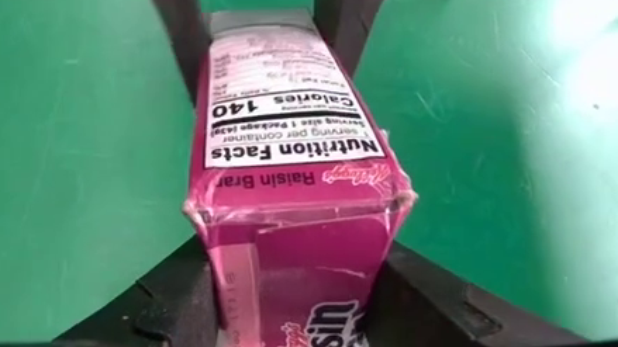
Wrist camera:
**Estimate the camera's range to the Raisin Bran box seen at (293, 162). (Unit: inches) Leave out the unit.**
3.5

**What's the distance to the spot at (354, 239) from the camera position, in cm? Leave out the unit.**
8.5

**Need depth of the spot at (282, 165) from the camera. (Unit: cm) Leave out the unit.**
8.8

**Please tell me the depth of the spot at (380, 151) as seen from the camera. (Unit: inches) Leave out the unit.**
3.6

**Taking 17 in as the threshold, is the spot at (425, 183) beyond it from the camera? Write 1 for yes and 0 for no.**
0

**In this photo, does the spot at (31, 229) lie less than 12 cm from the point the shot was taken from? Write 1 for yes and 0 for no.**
0

